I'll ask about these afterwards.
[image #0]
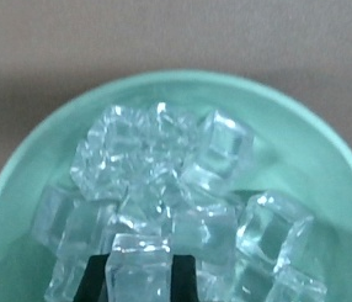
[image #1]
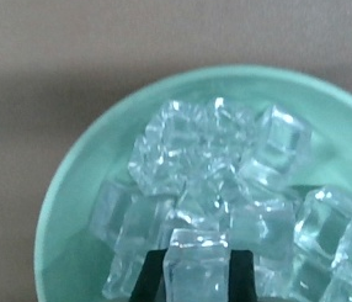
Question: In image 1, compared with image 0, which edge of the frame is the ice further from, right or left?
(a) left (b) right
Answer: a

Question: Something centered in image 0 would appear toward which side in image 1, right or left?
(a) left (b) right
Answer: b

